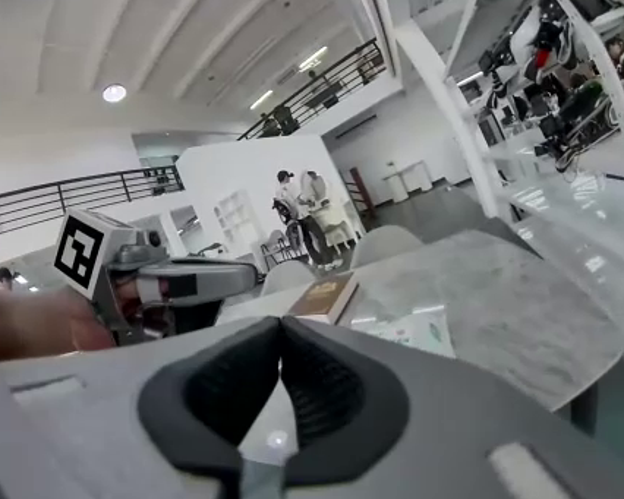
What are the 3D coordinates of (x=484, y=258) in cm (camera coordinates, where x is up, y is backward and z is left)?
(-3.8, -51.7, -44.7)

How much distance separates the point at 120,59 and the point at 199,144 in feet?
12.298

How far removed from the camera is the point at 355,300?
0.665 m

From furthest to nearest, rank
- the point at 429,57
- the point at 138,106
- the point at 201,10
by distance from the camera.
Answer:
1. the point at 138,106
2. the point at 201,10
3. the point at 429,57

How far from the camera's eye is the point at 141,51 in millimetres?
3025

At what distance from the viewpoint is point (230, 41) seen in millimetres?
4144

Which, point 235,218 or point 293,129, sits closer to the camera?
point 235,218

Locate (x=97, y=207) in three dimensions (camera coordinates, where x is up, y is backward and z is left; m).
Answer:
(0.748, -3.511, 4.756)

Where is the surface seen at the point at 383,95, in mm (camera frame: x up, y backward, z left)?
(3241, -4009, -1649)

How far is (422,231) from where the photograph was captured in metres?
3.084

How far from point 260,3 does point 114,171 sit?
18.415 feet

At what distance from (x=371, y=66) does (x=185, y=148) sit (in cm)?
614.4

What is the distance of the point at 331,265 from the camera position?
3718 millimetres

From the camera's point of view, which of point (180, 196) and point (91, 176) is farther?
point (180, 196)

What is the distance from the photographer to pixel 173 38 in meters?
3.221

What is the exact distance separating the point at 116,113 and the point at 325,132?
5.764 m

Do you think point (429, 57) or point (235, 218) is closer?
point (429, 57)

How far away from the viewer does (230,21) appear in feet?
11.577

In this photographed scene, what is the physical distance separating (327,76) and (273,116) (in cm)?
233.4

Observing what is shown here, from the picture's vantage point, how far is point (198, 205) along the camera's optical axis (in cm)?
513.5

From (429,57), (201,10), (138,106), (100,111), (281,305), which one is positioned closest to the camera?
(281,305)

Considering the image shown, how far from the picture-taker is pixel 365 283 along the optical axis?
745 millimetres

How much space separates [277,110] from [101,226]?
6319 mm
